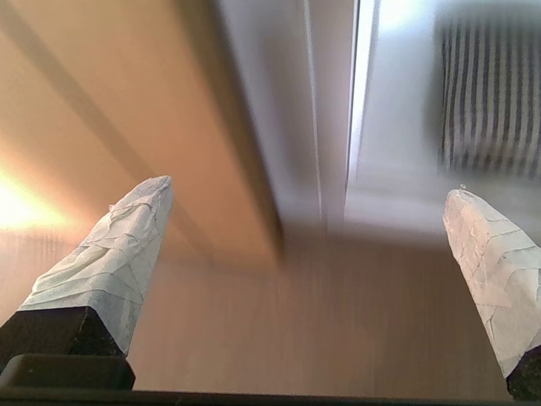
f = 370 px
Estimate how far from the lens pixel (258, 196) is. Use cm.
52.7 cm
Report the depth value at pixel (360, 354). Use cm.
71.8 cm
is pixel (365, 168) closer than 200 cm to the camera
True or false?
true
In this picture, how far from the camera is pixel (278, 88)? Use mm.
482 mm
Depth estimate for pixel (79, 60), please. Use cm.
35.9 cm
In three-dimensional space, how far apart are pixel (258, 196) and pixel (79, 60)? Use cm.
27.2 cm
